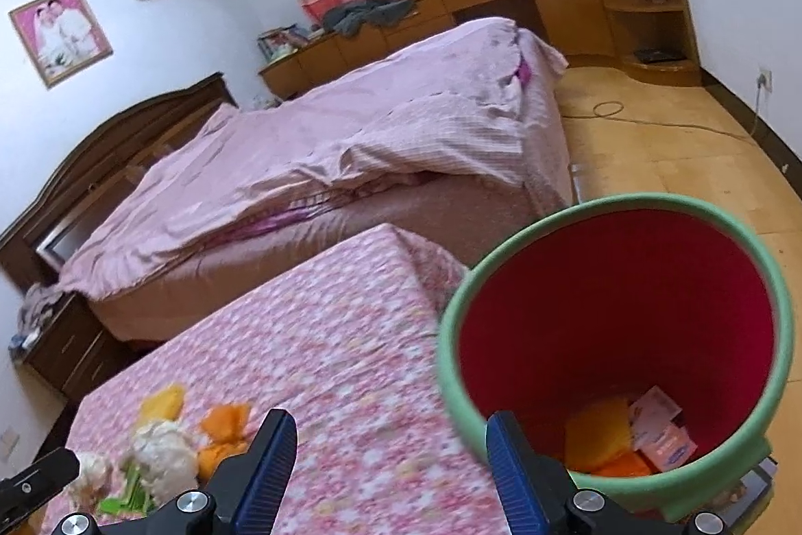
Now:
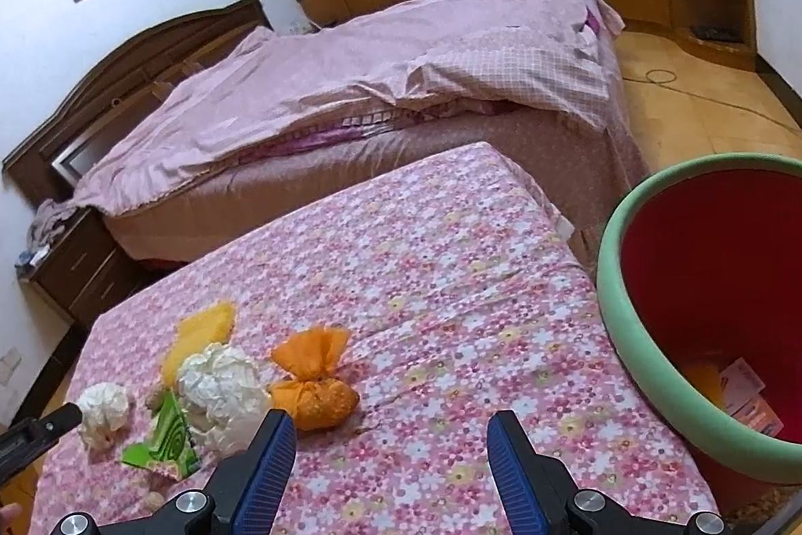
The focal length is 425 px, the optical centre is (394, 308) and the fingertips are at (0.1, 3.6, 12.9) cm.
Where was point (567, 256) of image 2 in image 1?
[428, 326]
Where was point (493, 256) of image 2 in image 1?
[367, 334]
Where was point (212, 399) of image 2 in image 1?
[153, 458]
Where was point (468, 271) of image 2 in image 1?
[347, 348]
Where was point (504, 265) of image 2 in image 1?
[373, 340]
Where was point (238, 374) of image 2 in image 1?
[170, 440]
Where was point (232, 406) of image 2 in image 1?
[166, 463]
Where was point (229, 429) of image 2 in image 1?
[165, 479]
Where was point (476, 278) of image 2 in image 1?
[351, 354]
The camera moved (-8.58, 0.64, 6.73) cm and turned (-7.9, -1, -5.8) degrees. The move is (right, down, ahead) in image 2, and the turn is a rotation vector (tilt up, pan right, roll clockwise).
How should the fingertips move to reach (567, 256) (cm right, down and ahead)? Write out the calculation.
In image 1: (428, 326)
Lens distortion: too large to triangulate
Depth by eye: about 27.4 cm
Right of the camera: about 11.9 cm
Down from the camera: about -3.6 cm
From the fingertips = (right, down, depth) - fingertips = (11.9, -3.6, 27.4) - (0.1, 3.6, 12.9) = (11.8, -7.2, 14.5) cm
Is that point where the fingertips would close? no
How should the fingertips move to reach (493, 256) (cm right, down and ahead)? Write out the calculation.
In image 1: (367, 334)
Lens distortion: small
Without the rotation = (367, 334) rotated by (7.9, 1, 5.8) degrees = (375, 273)
Disparity in x = 375 - 493 = -118 px
Pixels from centre = 375 - 394 = -19 px
Depth = (focal length * move right - pixels from centre * move ahead) / disparity = (425 * (-8.58) - (-19) * 6.73) / (-118) = (-3646.5 - (-127.87)) / (-118) = -3518.63 / (-118) = 29.8 cm
Right of the camera: about 7.1 cm
Down from the camera: about -3.7 cm
From the fingertips = (right, down, depth) - fingertips = (7.1, -3.7, 29.8) - (0.1, 3.6, 12.9) = (7.0, -7.3, 16.9) cm
Is that point where the fingertips would close? no
